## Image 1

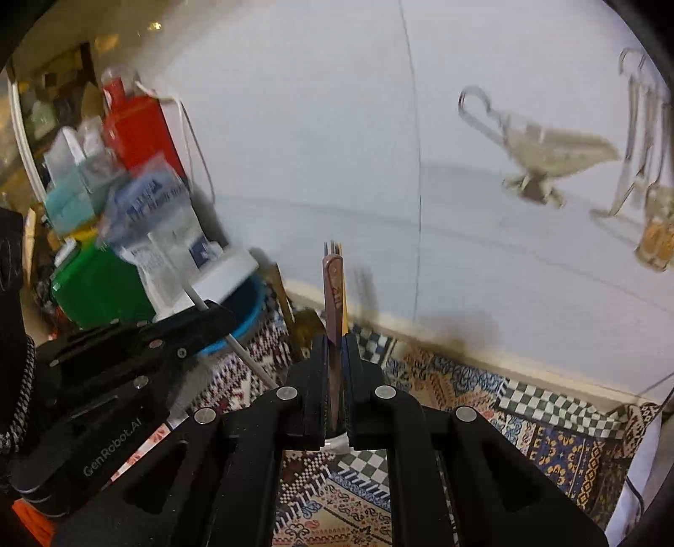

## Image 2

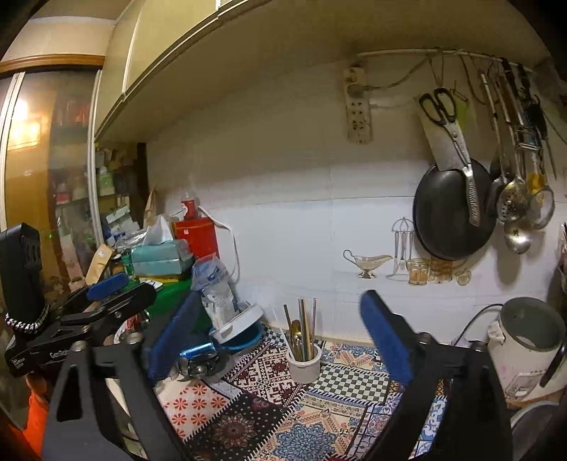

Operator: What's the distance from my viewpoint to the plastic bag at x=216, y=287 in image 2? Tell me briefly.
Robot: Roughly 64.1 cm.
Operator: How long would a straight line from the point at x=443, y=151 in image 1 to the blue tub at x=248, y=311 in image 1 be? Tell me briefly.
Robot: Somewhere around 35.1 cm.
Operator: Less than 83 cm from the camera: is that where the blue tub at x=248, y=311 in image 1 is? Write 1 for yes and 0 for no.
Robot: 1
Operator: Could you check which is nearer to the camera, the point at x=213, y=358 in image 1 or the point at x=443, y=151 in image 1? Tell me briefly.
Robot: Going with the point at x=443, y=151 in image 1.
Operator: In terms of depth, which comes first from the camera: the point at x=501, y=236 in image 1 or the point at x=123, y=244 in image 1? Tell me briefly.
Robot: The nearer one is the point at x=501, y=236 in image 1.
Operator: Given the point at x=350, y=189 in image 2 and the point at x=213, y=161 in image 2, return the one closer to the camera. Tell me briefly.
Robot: The point at x=350, y=189 in image 2, it seems.
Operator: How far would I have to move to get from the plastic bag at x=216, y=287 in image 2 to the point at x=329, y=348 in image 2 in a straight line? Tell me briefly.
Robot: Just about 40.4 cm.
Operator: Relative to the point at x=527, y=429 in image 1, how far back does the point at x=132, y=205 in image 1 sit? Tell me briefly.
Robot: Something like 6.3 cm.
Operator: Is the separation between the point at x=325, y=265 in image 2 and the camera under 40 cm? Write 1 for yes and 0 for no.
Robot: 0
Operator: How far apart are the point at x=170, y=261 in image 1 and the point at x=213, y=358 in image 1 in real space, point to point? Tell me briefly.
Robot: Around 17.7 cm.
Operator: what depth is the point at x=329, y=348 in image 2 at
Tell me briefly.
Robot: Roughly 61.2 cm.
